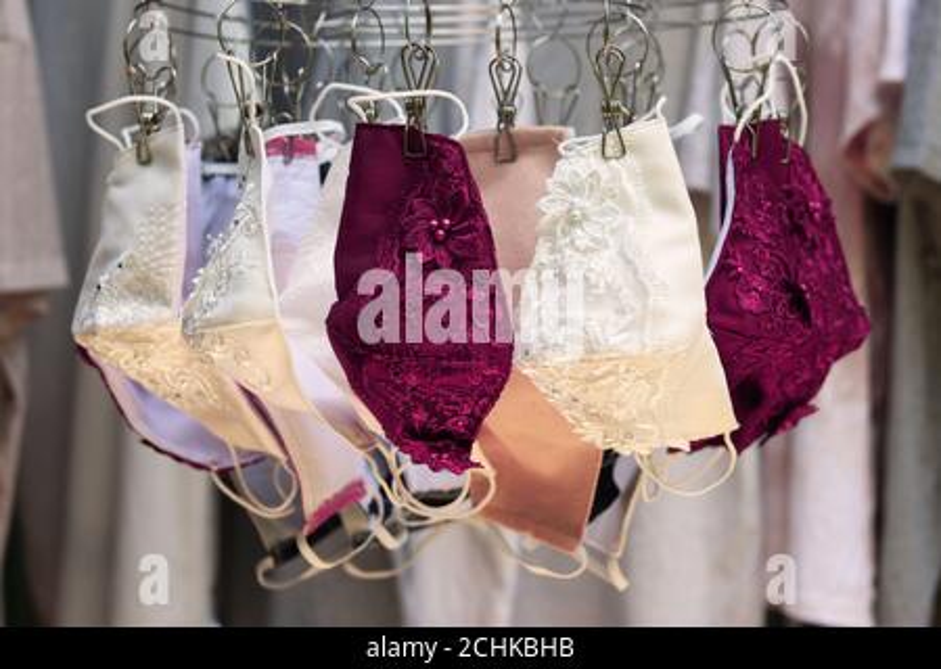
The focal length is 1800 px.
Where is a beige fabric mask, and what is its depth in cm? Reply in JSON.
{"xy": [153, 293], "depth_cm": 107.9}
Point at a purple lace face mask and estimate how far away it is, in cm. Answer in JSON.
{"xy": [389, 241], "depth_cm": 99.8}
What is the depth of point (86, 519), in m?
1.484
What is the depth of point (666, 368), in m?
0.973
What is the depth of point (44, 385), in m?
1.535
